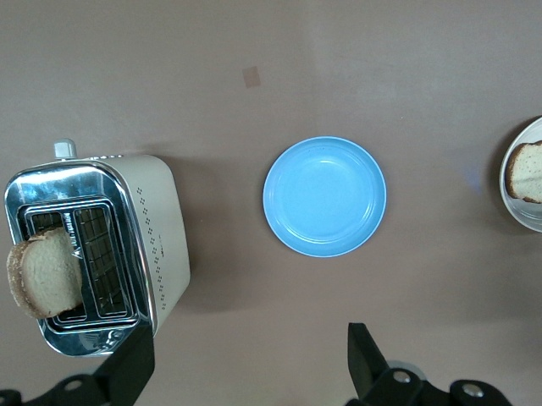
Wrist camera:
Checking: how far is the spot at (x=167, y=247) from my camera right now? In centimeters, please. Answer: 46.4 cm.
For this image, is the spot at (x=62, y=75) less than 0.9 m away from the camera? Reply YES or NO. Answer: YES.
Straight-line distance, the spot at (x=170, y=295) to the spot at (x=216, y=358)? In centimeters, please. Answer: 22.2 cm.
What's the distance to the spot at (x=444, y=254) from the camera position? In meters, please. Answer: 0.567 m.
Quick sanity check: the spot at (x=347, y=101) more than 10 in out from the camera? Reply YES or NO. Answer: YES.
